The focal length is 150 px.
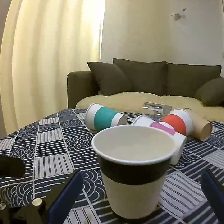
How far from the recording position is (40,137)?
362mm

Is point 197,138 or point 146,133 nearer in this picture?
point 146,133

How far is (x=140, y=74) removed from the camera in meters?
1.317

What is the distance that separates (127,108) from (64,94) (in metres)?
0.675

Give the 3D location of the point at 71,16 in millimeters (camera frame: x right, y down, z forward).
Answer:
(-438, -931, 1164)

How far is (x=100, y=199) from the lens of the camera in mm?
159

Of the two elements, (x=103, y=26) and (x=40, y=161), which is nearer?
(x=40, y=161)

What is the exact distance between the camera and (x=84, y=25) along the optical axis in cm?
137.8

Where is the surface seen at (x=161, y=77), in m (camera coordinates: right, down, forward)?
(0.452, -0.338, 1.291)

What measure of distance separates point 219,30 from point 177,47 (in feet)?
1.837

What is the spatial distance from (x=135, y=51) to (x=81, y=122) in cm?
125.2

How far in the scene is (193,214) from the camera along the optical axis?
0.114 meters

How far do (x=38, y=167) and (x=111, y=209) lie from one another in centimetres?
15.7

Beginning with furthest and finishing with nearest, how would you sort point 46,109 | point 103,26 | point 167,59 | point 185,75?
point 103,26, point 167,59, point 185,75, point 46,109

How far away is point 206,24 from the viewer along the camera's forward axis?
110.2 cm

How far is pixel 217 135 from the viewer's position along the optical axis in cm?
33.9

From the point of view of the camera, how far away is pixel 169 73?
127.6 cm

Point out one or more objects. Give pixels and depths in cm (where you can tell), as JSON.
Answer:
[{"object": "black-banded white paper cup", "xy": [134, 171], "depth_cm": 9.5}, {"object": "brown paper cup", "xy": [202, 126], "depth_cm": 29.2}, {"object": "dark sofa", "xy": [161, 81], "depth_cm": 129.5}, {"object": "clear glass", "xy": [157, 108]}]
